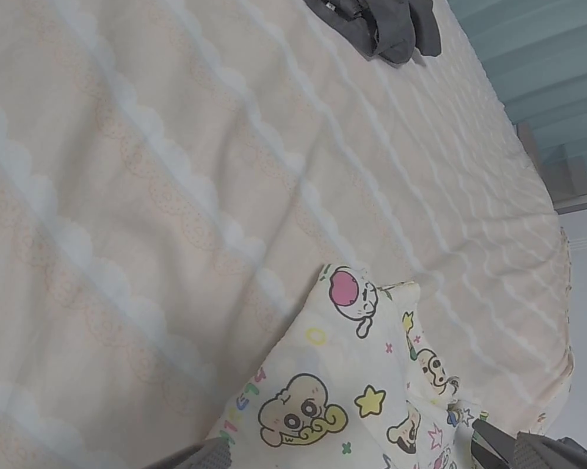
[request] Is point (542, 55) set back farther from the camera than point (124, 153)? Reply YES or NO.
[reply] YES
[request] Estimate the distance between the camera and point (417, 36).
[reply] 17.3 inches
[request] Give the depth of point (383, 331) relative to the camera.
[reply] 7.6 inches
[request] Tell me the distance from the viewpoint to point (458, 82).
[reply] 25.3 inches
[request] What distance separates point (449, 178) from point (458, 82)?
[reply] 14.9 inches
[request] distance from camera to point (449, 178)?
[reply] 17.3 inches
[request] How far back from the lens is point (296, 358)?
[reply] 6.6 inches
